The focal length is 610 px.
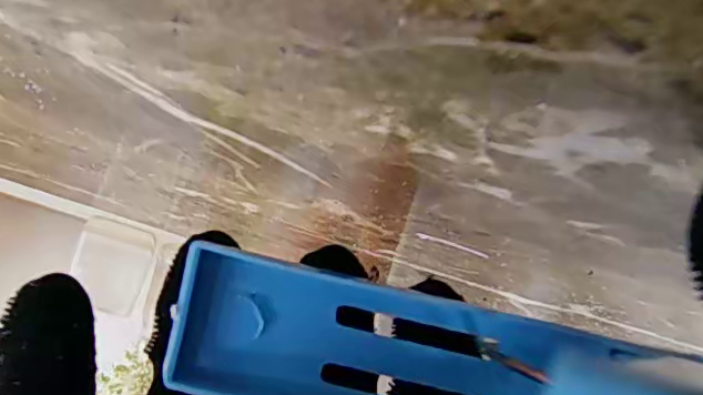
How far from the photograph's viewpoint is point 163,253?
516 mm

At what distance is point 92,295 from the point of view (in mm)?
511

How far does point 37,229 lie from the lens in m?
0.53

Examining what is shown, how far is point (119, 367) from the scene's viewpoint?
0.50 meters

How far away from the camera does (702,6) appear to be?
0.07m

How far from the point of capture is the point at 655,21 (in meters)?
0.08
